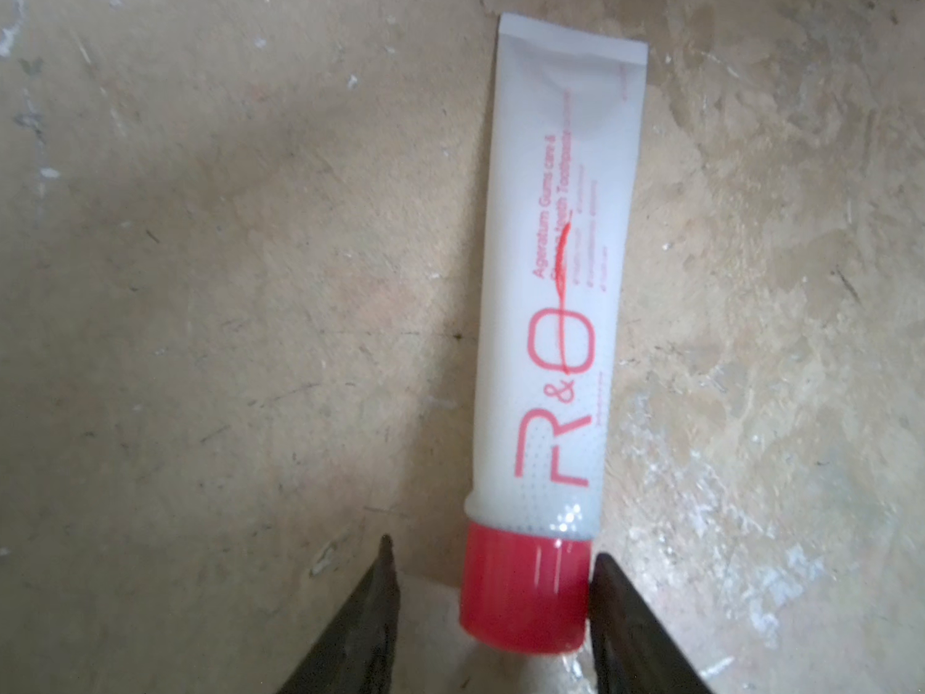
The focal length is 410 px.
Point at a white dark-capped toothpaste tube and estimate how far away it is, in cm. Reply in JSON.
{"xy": [571, 79], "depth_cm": 12.8}
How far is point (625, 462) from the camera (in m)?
0.117
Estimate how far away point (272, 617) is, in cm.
9.5
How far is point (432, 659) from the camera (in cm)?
10.0
